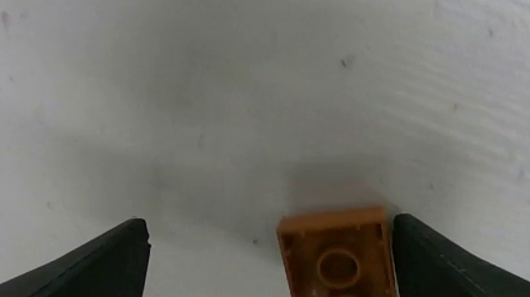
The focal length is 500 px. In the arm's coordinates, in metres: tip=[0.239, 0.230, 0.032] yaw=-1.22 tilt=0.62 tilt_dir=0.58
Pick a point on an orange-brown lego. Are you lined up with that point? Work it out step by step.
Orange-brown lego: pixel (336, 252)
Where the gripper would land if lowered vertically: (274, 218)
Gap right in the picture ≈ 0.020 m
Gap up in the picture ≈ -0.005 m
Picture right, in the arm's axes = (cos(yaw), sin(yaw)) = (cos(-1.22), sin(-1.22)) = (0.344, -0.939)
Picture up, in the arm's axes = (-sin(yaw), cos(yaw)) = (0.939, 0.344)
Move = gap right × picture right + gap up × picture up = 0.020 × (0.344, -0.939) + (-0.005) × (0.939, 0.344) = (0.002, -0.020) m
New position = tip + move = (0.239, 0.230) + (0.002, -0.020) = (0.241, 0.210) m
Distance to move = √(0.002² + (-0.020)²) = 0.02010 m
Lined up (within 0.02 m)? 0.02010 ≥ 0.02, so no
